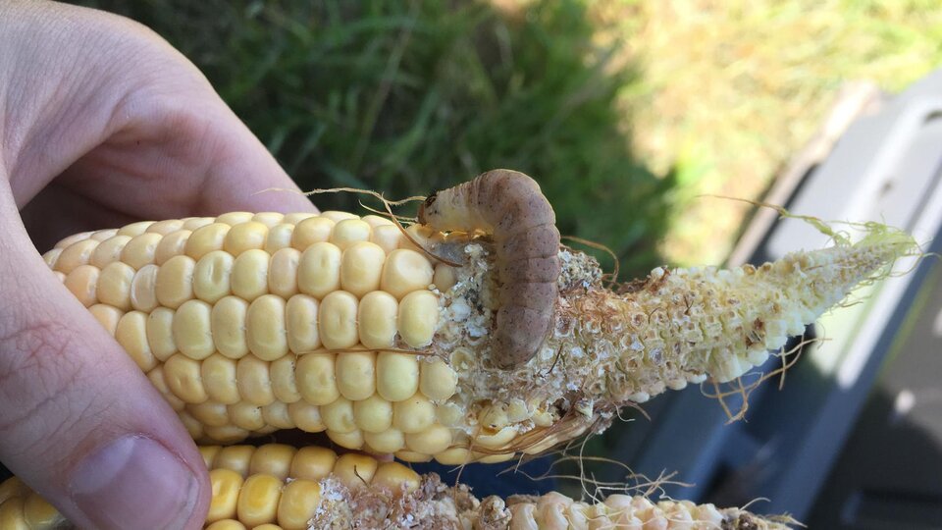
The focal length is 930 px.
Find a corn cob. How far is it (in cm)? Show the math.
Location: (421, 330)
Edges: (91, 312), (904, 253)
Apparent size = √((904 - 91)² + (312 - 253)²) = 815 px
True size ≈ 13.8 cm
Depth = focal length · true size / apparent size = 930 · 13.8 / 815 = 15.7 cm
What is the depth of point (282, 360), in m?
0.16
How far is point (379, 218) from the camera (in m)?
0.17
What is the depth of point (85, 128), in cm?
20.1
